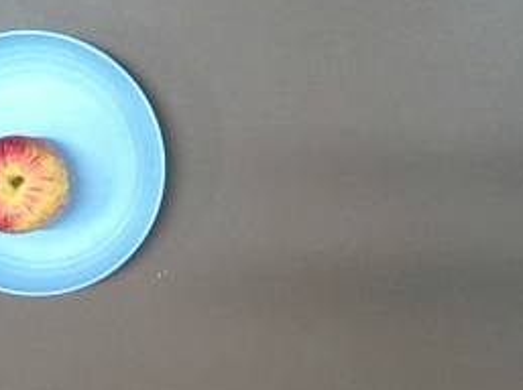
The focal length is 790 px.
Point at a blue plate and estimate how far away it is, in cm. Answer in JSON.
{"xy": [29, 82], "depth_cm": 59.5}
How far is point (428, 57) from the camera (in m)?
0.591
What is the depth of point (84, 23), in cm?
59.2
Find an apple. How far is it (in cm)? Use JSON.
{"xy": [17, 179], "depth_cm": 55.2}
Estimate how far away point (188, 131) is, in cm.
60.4
